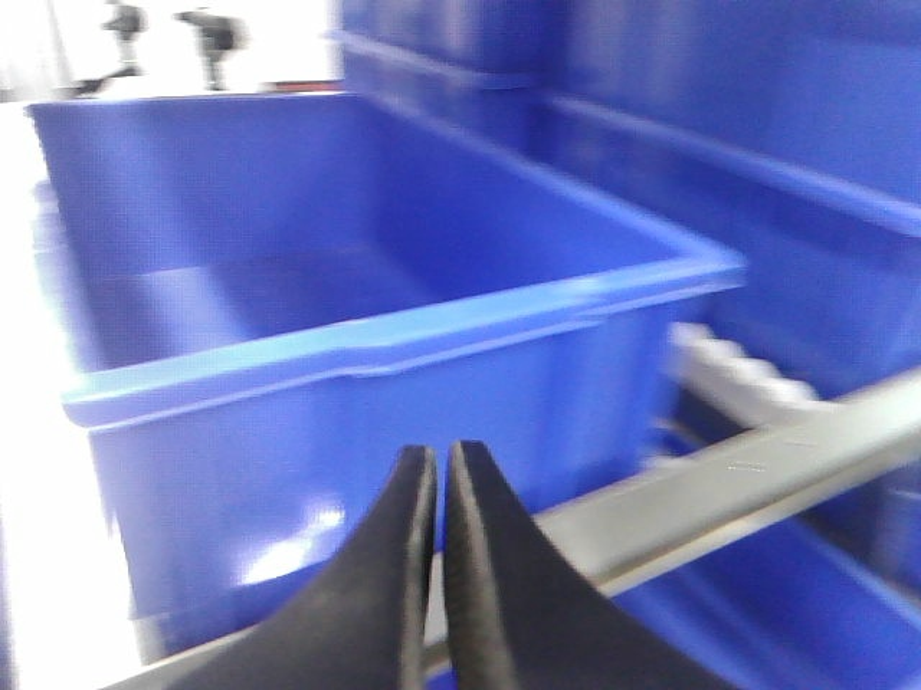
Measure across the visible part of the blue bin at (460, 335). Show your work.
True size ≈ 31.5 cm
Opposite edges: (81, 379), (690, 310)
Size in the image = √((690 − 81)² + (379 − 310)²) = 613 px
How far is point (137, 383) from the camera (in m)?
0.27
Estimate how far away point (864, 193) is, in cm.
52.6
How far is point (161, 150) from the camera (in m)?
0.66
